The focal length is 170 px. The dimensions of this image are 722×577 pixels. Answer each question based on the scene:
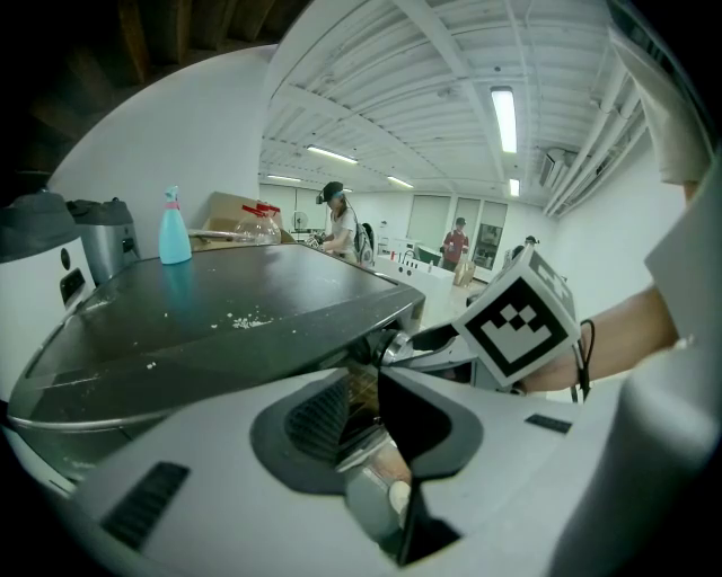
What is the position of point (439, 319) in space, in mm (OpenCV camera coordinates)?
(1273, 564, 2693)

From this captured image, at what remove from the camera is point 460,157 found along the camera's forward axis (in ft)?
8.776

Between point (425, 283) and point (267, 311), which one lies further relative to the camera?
point (425, 283)

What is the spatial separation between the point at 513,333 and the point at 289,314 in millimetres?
202

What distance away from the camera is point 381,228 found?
5912 mm

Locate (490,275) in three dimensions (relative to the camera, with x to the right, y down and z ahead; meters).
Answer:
(4.077, -0.336, 4.756)

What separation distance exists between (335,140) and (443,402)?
13.509ft

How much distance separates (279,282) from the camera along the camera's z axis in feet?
0.864

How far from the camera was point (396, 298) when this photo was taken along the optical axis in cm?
26.0

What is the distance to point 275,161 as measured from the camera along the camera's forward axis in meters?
3.994

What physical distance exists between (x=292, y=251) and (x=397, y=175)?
526.7 cm

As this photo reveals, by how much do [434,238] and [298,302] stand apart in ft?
19.909

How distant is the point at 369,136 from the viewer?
2578 mm

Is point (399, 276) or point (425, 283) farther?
point (399, 276)

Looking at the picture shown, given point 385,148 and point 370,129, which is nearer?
point 370,129

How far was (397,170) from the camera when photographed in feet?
13.727

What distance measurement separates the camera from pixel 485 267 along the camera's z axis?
193.65 inches
